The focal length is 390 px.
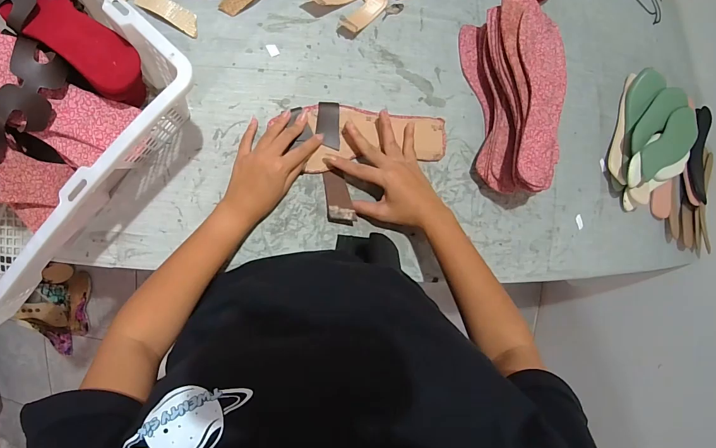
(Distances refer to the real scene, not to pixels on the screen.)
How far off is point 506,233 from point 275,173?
13.75 inches

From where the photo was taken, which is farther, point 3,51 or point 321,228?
point 321,228

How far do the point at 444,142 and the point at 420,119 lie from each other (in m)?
0.046

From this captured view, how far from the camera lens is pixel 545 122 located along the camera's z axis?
1.498 feet

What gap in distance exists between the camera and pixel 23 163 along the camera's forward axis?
0.324 meters

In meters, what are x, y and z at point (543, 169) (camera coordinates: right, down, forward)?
(0.244, -0.064, 0.460)

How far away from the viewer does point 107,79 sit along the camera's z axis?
30.9 centimetres

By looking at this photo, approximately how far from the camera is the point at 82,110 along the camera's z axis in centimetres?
33.2

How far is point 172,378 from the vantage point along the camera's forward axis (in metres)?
0.217

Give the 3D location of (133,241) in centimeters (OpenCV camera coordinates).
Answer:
(-28.4, 2.6, 44.1)

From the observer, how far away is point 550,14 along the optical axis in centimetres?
57.7

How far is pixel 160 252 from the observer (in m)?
0.447

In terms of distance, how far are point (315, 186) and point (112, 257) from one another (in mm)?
284

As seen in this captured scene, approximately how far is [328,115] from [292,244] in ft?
0.556

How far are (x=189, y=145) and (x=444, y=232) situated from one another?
1.097 ft

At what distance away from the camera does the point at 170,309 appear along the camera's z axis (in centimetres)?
33.8

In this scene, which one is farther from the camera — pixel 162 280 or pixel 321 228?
pixel 321 228

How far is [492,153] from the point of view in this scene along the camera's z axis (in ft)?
1.663

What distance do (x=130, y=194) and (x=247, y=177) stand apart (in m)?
0.168

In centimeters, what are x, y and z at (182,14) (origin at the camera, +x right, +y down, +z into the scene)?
(-22.5, -28.8, 43.5)
